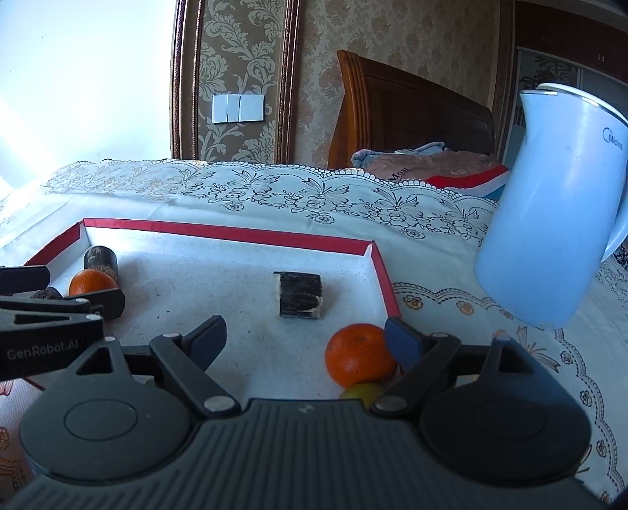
Q1. In this image, which is closer: the spot at (179, 156) or the spot at (366, 349)?
A1. the spot at (366, 349)

Q2. From this vantage point, how far off is the spot at (481, 68)?
A2. 166.6 cm

Q3. Can you tell me whether the spot at (493, 325) or the spot at (363, 215) is closer to the camera?
A3. the spot at (493, 325)

Q4. How far is the spot at (227, 187) from where the picture was taken?
A4. 45.3 cm

